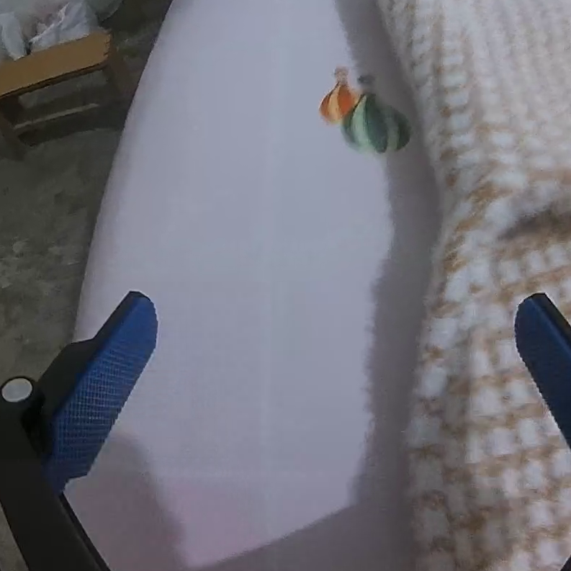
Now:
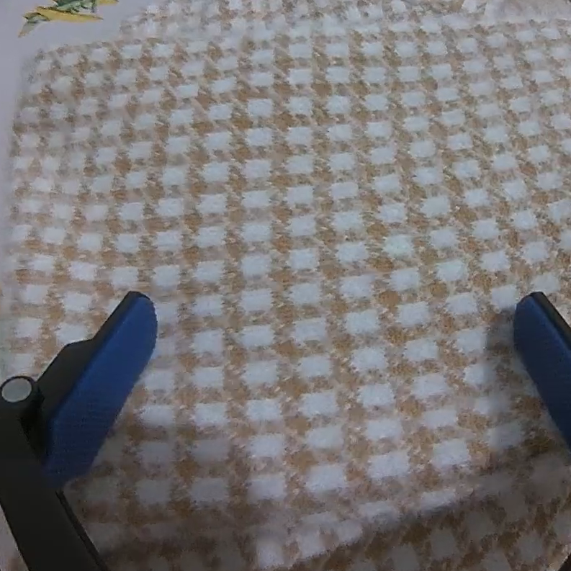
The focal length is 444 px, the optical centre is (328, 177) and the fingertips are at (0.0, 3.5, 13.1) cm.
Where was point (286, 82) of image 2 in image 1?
[553, 20]
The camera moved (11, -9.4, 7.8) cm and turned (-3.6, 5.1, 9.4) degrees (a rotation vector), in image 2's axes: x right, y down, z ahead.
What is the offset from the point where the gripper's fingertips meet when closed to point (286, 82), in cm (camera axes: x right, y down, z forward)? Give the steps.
Match in image 1: (553, 20)
Lens distortion: too large to triangulate
Depth ≈ 14.7 cm
Right of the camera = (x − centre x) × depth ÷ focal length = (286 − 328) × 14.7 ÷ 444 = -1.4 cm
Down from the camera = (y − centre y) × depth ÷ focal length = (82 − 177) × 14.7 ÷ 444 = -3.1 cm
From the fingertips = (right, down, depth) − fingertips = (-1.4, -3.1, 14.7) − (0.0, 3.5, 13.1) = (-1.4, -6.6, 1.6) cm
Between the fingers? no
